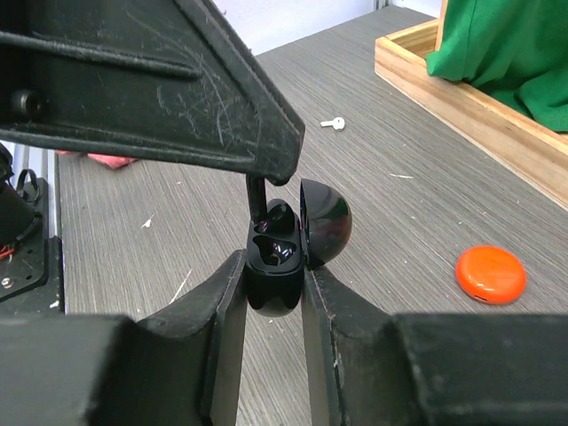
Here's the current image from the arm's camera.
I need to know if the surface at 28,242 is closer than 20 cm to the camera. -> No
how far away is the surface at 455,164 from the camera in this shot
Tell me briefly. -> The surface at 455,164 lies at roughly 38 cm from the camera.
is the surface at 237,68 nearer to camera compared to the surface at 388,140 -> Yes
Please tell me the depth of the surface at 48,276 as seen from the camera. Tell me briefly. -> Seen from the camera, the surface at 48,276 lies at a depth of 37 cm.
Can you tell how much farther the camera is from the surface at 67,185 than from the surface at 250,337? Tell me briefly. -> Depth-wise, the surface at 67,185 exceeds the surface at 250,337 by 19 cm.
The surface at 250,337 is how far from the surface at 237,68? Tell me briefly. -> The distance separating the surface at 237,68 and the surface at 250,337 is roughly 24 cm.
